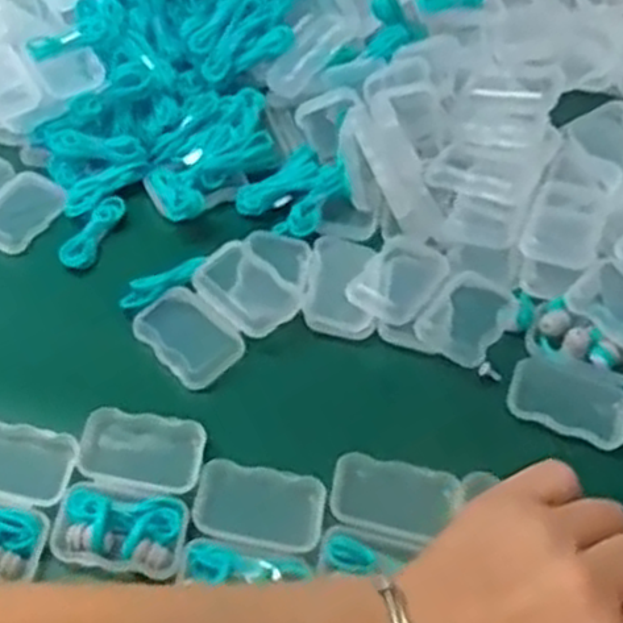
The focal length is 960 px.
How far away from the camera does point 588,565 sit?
334mm

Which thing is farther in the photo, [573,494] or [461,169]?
[461,169]

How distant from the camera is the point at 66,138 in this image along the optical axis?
1.767 feet

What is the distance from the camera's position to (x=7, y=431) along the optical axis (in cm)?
43.4

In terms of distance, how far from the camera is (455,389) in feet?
1.638

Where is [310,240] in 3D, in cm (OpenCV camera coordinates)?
(-0.1, -3.8, 52.5)

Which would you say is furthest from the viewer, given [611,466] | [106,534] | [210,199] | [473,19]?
[473,19]

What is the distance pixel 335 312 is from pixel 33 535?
196 mm

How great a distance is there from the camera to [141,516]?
40.8 cm

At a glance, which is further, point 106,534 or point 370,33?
point 370,33

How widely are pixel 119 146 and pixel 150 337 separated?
129 mm

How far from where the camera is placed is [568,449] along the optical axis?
1.578 ft

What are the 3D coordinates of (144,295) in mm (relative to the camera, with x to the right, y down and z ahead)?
(-87, -8, 493)

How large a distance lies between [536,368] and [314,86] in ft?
0.648

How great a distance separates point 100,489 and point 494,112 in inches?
12.51

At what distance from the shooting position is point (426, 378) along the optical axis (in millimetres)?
502

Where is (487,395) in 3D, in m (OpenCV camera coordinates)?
(0.087, 0.042, 0.496)

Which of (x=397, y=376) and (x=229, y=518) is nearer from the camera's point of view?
(x=229, y=518)

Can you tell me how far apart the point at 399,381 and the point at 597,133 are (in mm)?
217

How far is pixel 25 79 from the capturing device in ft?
1.851

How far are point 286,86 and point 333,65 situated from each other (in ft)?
0.095

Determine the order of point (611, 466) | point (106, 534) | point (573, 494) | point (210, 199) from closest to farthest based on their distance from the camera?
point (573, 494)
point (106, 534)
point (611, 466)
point (210, 199)

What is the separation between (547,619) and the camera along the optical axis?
32.6cm
